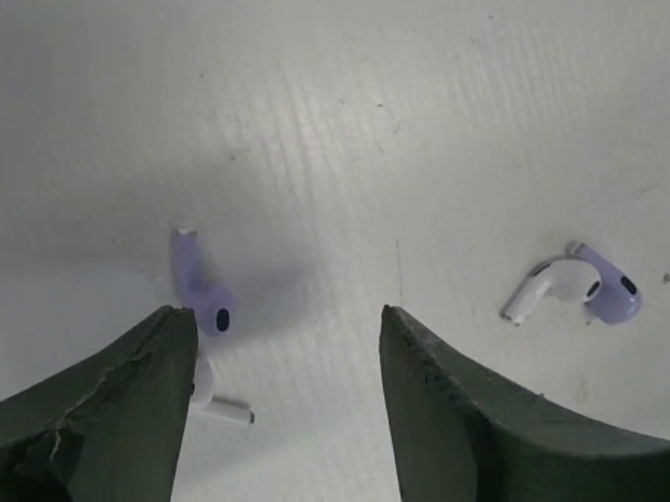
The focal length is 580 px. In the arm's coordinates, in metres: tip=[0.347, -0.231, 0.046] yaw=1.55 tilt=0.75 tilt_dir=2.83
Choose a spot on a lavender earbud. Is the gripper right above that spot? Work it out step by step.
Lavender earbud: at (202, 293)
Where the gripper would land: (260, 292)
Error right in the image ≈ -0.018 m
Error up in the image ≈ 0.002 m
Image right, in the arm's axes = (cos(yaw), sin(yaw)) = (cos(1.55), sin(1.55)) = (0.021, 1.000)
Image up, in the arm's axes = (-sin(yaw), cos(yaw)) = (-1.000, 0.021)
Move = error right · image right + error up · image up = -0.018 · (0.021, 1.000) + 0.002 · (-1.000, 0.021) = (-0.002, -0.018) m
Goal = tip + move = (0.347, -0.231) + (-0.002, -0.018) = (0.345, -0.249) m
Length of the move = √((-0.002)² + (-0.018)²) = 0.018 m
Lined up (within 0.02 m)? 0.018 < 0.02, so yes
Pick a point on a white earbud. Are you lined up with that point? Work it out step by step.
White earbud: at (572, 280)
Where the gripper would land: (260, 292)
Error right in the image ≈ 0.104 m
Error up in the image ≈ 0.001 m
Image right, in the arm's axes = (cos(yaw), sin(yaw)) = (cos(1.55), sin(1.55)) = (0.021, 1.000)
Image up, in the arm's axes = (-sin(yaw), cos(yaw)) = (-1.000, 0.021)
Move = error right · image right + error up · image up = 0.104 · (0.021, 1.000) + 0.001 · (-1.000, 0.021) = (0.001, 0.104) m
Goal = tip + move = (0.347, -0.231) + (0.001, 0.104) = (0.348, -0.127) m
Length of the move = √(0.001² + 0.104²) = 0.104 m
Lined up (within 0.02 m)? 0.104 ≥ 0.02, so no
